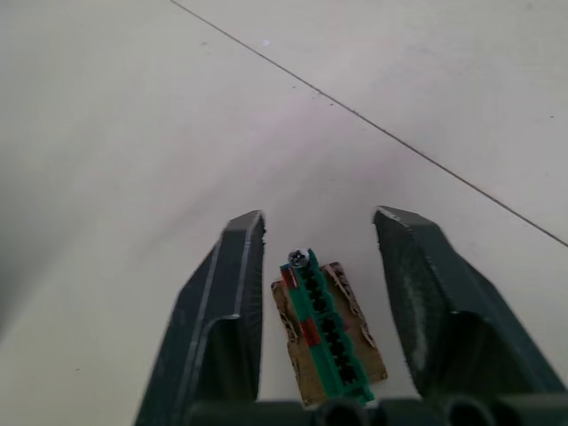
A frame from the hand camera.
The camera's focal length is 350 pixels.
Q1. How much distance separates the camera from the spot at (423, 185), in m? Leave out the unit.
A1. 0.146

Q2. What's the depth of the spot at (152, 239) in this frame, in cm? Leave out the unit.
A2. 14.1

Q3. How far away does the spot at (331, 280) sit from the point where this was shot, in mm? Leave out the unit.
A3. 121

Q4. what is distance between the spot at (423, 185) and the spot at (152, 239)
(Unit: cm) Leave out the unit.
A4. 11.5

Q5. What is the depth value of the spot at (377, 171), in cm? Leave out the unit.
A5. 15.1

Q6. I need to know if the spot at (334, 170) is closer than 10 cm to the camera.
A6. No

